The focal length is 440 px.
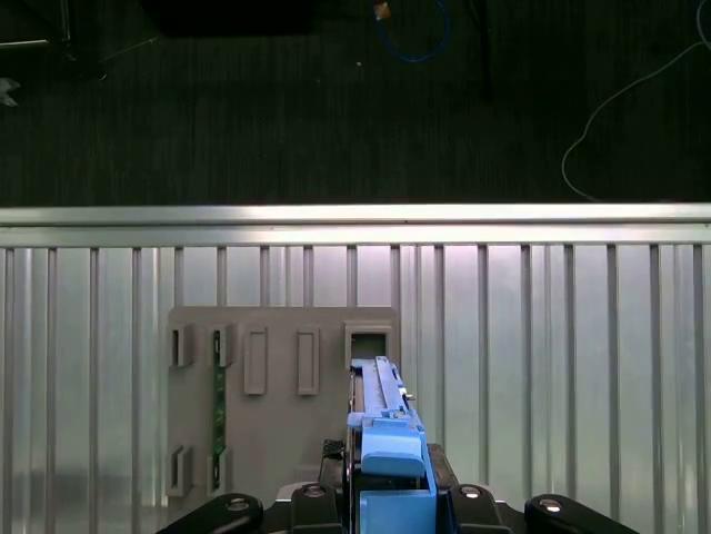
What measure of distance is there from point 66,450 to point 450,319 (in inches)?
14.61

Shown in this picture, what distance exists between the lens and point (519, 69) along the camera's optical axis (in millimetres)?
1213

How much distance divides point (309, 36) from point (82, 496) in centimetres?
118.2

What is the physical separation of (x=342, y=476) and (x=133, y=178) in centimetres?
127.4

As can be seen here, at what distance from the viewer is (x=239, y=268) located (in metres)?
0.400

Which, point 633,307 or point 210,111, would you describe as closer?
point 633,307

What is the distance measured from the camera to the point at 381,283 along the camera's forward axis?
0.401 meters

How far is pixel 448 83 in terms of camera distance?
120.6cm

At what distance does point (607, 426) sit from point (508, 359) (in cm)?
11.0

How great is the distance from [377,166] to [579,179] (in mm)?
559

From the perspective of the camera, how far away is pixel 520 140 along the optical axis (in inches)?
47.46

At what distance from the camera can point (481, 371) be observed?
1.313ft

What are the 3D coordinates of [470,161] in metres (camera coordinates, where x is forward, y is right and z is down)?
(1.202, 0.314, -0.303)

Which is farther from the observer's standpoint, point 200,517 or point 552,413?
point 552,413

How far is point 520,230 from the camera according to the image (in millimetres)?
402

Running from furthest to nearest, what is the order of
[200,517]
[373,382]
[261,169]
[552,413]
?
[261,169], [552,413], [373,382], [200,517]

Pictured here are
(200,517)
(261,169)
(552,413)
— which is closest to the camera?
(200,517)

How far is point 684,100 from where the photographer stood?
1.216 metres

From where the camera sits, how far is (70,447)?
398 millimetres

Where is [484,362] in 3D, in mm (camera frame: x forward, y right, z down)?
(401, 118, 82)

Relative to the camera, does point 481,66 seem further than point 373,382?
Yes

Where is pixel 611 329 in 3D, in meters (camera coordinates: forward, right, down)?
(0.400, 0.235, 0.052)

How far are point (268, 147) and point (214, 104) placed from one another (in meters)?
0.191
